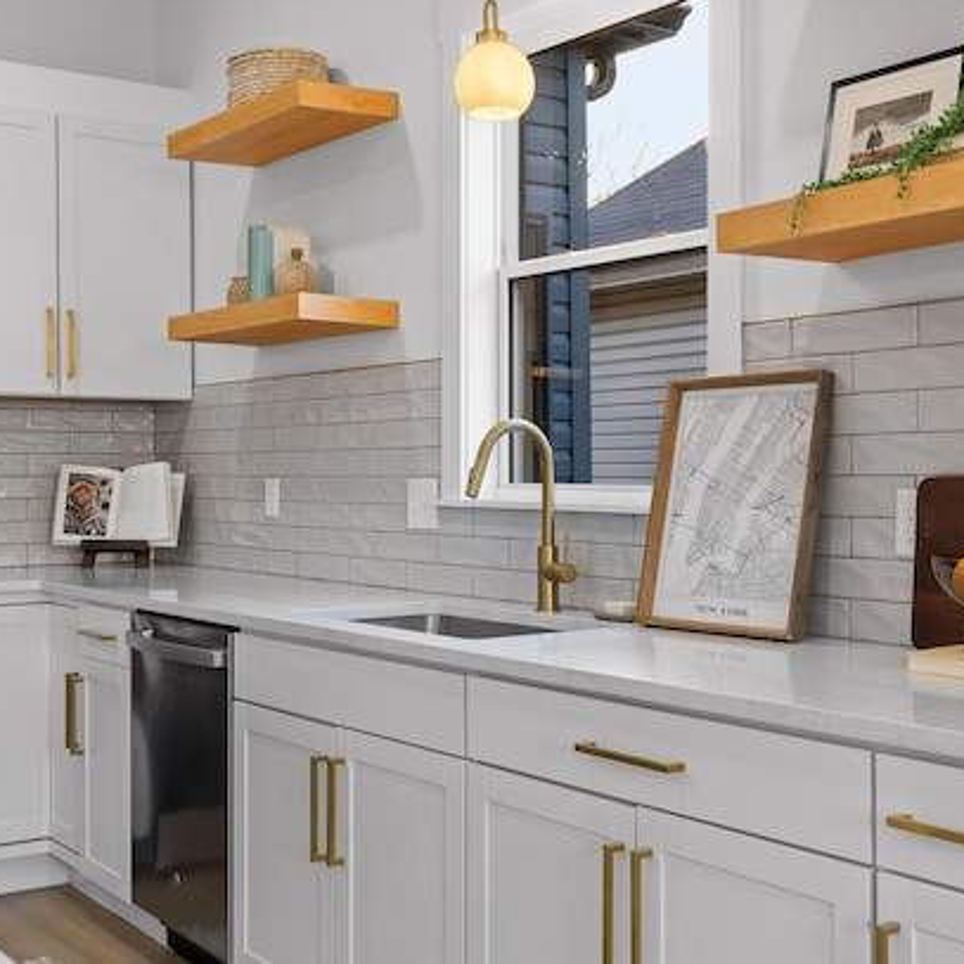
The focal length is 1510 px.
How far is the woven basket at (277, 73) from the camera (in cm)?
399.0
